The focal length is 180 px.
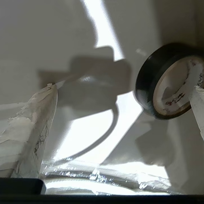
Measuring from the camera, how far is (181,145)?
21.4 centimetres

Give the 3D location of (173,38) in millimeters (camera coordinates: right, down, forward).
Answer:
(55, -48, 137)

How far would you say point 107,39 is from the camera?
12.4 centimetres

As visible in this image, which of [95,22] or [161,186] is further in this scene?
[161,186]

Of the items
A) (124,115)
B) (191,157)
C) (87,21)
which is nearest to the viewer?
(87,21)

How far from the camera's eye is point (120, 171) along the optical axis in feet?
0.65

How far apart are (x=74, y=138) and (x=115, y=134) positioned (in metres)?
0.04

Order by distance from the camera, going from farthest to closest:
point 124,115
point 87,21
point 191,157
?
point 191,157, point 124,115, point 87,21

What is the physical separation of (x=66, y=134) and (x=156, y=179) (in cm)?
14.7

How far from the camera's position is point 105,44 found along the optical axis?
0.13 meters

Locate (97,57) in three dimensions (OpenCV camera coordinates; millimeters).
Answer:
(-3, -31, 129)

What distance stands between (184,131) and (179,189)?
4.55 inches

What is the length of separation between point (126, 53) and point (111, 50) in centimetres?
1.2

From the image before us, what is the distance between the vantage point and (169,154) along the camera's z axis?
21.4 centimetres

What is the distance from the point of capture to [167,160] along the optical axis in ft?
0.72

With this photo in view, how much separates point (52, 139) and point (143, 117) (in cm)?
8.3

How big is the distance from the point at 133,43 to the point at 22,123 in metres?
0.09

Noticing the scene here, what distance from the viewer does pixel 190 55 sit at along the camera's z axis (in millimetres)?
128

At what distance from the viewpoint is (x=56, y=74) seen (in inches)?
4.94

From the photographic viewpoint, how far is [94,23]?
117mm

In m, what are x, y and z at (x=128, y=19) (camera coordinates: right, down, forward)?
(0.018, -0.055, 0.122)

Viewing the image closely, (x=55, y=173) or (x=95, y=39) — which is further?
(x=55, y=173)

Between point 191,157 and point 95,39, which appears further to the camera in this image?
point 191,157
